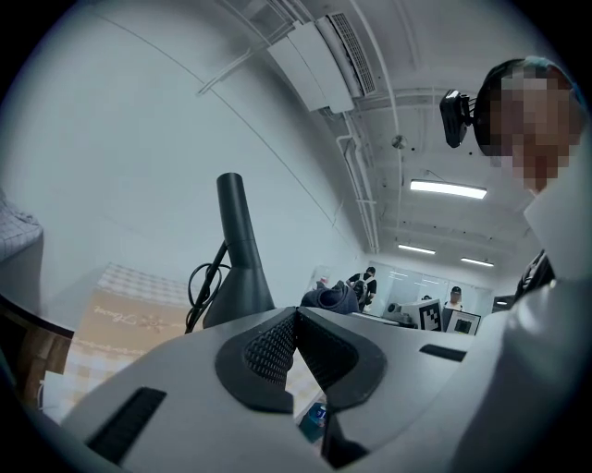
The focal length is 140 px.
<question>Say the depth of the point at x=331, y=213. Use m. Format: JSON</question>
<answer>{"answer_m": 2.525}</answer>
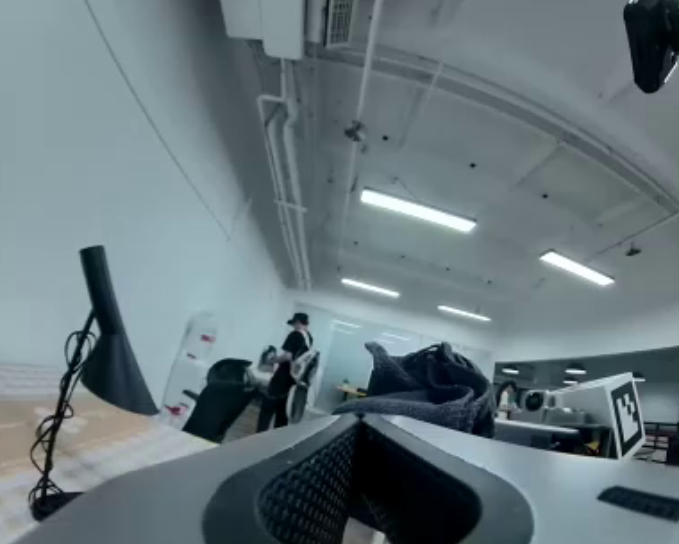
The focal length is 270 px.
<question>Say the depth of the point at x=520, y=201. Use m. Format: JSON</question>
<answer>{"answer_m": 3.021}</answer>
